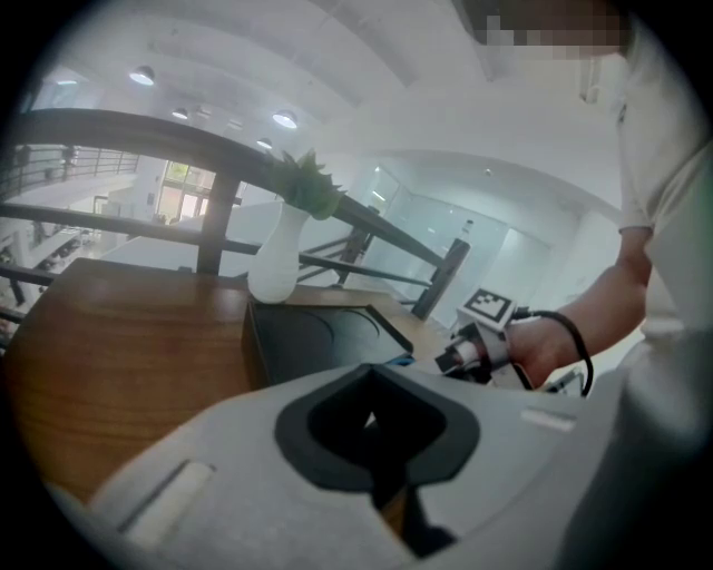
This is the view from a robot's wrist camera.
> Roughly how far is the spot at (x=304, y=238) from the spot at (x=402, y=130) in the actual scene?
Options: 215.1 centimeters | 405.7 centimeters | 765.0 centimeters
215.1 centimeters
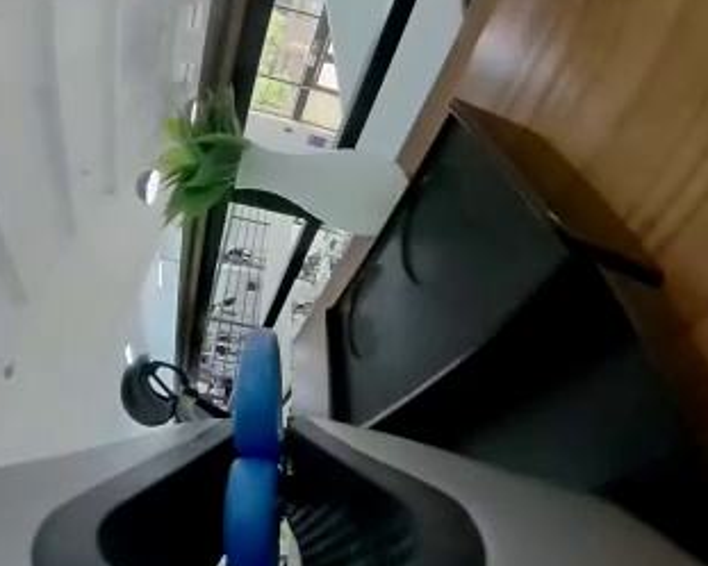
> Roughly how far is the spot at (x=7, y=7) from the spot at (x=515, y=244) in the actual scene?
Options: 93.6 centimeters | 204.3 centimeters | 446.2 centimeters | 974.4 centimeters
446.2 centimeters
